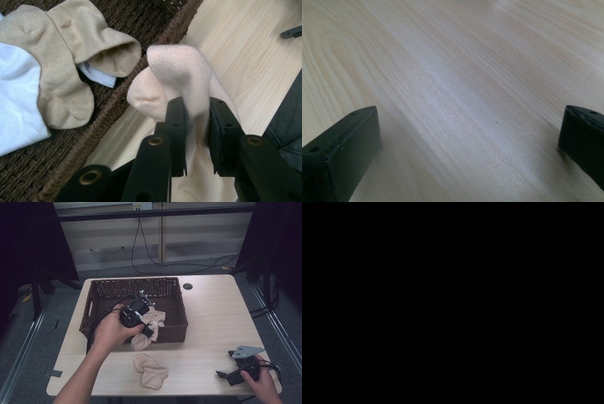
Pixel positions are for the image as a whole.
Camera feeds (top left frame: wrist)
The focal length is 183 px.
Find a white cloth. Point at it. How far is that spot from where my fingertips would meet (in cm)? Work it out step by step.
Where the fingertips would meet: at (193, 113), depth ≈ 11.4 cm
White cloth: at (17, 97), depth ≈ 21.0 cm
Ahead = object depth - fingertip depth = 21.0 - 11.4 = 9.6 cm
Right of the fingertips ≈ -19.7 cm
Down from the fingertips ≈ -1.2 cm
Distance = √(ahead² + right² + down²) = √(9.6² + (-19.7)² + (-1.2)²) = 21.9 cm
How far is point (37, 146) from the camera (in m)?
0.224
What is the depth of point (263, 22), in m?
0.312
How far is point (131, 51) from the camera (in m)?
0.233
